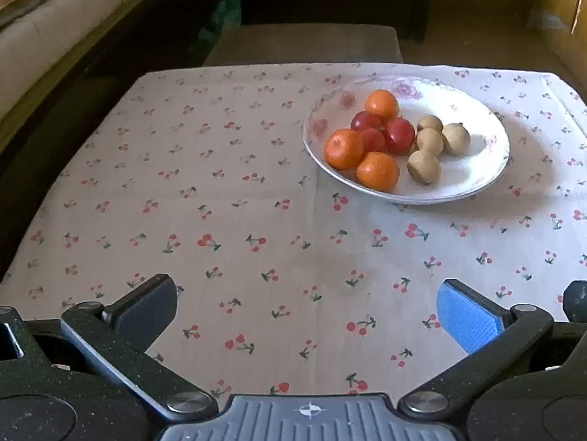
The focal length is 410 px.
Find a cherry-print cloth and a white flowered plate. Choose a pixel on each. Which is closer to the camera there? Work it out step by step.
Cherry-print cloth: at (309, 283), depth ~ 27.9 cm
White flowered plate: at (474, 171), depth ~ 33.5 cm
Compare the depths: 27.9 < 33.5
Closer: cherry-print cloth
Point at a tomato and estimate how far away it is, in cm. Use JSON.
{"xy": [399, 129], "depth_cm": 35.3}
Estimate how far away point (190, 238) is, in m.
0.307
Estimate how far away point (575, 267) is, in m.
0.271
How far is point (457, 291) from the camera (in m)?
0.121
